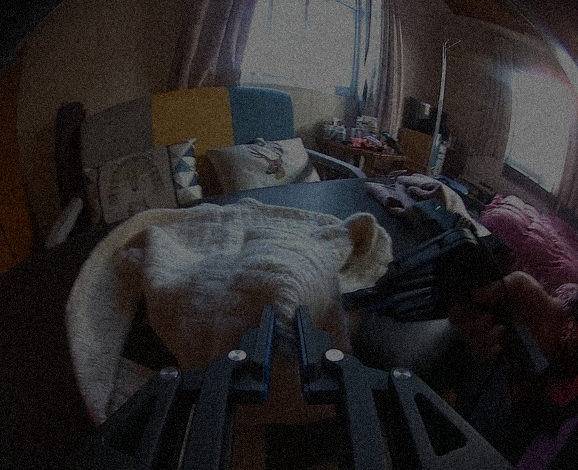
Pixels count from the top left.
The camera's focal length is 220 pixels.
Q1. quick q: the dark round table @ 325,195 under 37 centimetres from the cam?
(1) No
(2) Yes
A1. 1

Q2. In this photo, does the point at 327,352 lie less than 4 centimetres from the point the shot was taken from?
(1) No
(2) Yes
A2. 1

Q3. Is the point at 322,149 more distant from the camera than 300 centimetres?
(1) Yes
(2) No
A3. 2

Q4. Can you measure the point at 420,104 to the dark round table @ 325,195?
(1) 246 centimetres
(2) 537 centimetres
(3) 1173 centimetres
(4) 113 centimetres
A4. 1

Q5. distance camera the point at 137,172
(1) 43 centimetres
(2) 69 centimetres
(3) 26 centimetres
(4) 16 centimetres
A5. 2

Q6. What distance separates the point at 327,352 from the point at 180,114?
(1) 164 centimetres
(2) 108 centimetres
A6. 2

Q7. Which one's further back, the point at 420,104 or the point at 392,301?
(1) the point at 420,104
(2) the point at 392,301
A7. 1

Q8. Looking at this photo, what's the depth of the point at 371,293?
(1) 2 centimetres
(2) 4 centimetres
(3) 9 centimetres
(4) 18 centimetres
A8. 4

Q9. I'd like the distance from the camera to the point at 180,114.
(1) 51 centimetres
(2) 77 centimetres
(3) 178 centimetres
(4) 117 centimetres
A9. 2

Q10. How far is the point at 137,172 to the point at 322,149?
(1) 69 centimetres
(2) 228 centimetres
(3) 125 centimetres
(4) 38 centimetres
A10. 3

